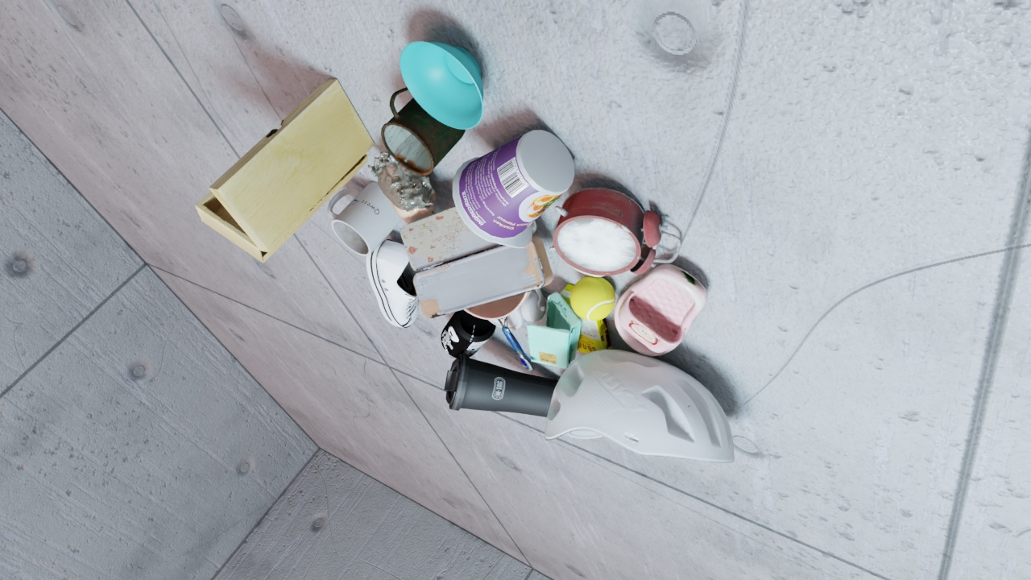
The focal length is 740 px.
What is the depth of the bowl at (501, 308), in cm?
111.3
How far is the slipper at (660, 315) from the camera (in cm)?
101.2
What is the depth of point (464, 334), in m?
1.358
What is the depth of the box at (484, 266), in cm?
106.4
